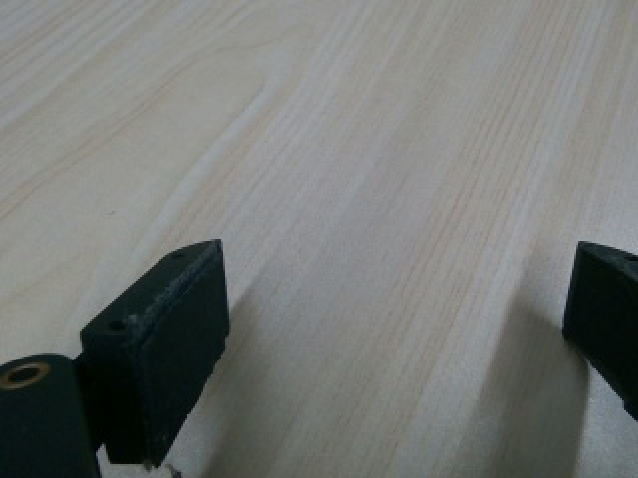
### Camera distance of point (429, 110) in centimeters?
About 13.4cm.

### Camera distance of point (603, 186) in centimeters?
About 11.7cm.

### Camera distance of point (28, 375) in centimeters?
About 6.5cm.

